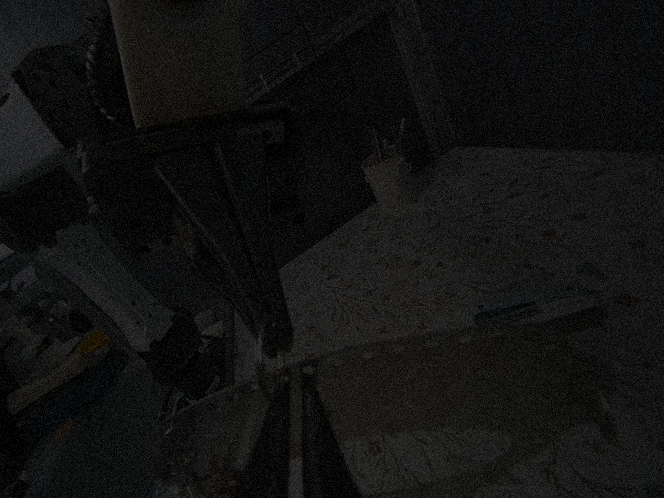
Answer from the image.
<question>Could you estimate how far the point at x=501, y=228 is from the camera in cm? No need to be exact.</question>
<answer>47 centimetres from the camera.</answer>
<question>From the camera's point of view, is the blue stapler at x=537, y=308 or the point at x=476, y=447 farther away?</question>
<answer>It would be the blue stapler at x=537, y=308.</answer>
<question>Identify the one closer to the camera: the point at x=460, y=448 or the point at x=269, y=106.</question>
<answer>Pretty sure it's the point at x=269, y=106.</answer>
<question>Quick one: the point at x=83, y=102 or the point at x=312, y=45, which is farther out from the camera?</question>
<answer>The point at x=312, y=45, by depth.</answer>
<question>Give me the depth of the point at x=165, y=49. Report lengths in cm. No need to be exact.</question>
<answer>Estimated at 9 centimetres.</answer>
